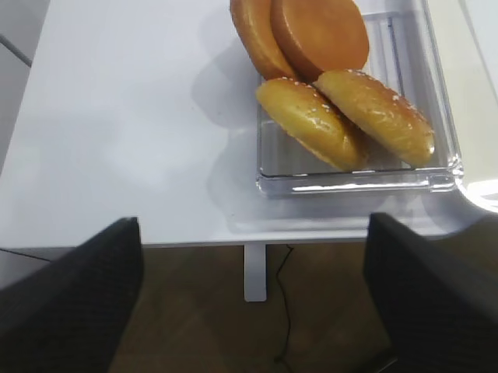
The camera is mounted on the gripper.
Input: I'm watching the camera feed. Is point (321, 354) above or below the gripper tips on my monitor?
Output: below
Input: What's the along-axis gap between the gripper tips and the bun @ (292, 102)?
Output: 5.3 inches
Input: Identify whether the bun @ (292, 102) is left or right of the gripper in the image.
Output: right
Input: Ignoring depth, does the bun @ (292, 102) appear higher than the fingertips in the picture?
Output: yes
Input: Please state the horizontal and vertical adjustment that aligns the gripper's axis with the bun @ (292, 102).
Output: right: 1.1 inches / up: 0.9 inches
